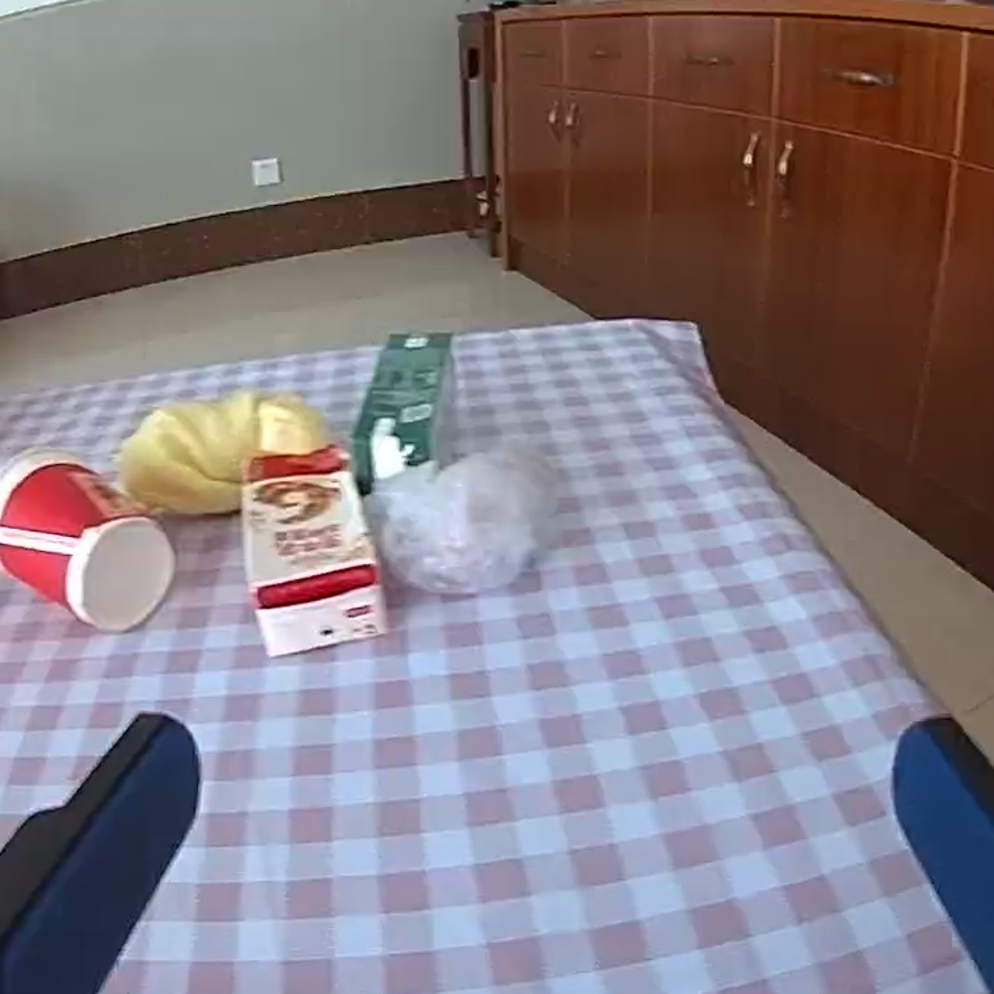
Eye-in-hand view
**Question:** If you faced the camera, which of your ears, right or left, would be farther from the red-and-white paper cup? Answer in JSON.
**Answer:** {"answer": "left"}

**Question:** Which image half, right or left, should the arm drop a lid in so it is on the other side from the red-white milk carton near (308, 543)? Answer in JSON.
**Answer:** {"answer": "right"}

